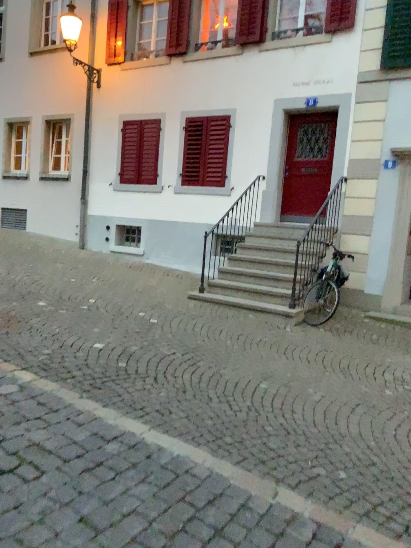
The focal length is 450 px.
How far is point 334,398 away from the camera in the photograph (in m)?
3.95

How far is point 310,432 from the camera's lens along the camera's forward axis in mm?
3262

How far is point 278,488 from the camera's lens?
252 centimetres

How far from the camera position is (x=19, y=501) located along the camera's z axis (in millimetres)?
2021

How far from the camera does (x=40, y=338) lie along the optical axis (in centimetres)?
438

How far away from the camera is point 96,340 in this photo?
457cm

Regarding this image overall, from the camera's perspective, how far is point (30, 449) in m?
2.45

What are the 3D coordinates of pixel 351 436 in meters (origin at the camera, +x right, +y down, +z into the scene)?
(1.06, 1.22, 3.27)

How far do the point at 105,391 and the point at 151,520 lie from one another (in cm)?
148

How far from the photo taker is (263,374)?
169 inches

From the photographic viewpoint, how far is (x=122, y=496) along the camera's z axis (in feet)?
7.17

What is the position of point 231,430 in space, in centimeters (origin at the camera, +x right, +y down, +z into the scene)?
(18, 112, 312)

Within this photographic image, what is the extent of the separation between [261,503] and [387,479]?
94cm

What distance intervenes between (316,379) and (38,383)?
2.54m

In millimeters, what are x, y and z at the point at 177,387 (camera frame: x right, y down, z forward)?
(-222, 979, 3721)

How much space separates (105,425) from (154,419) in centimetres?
36
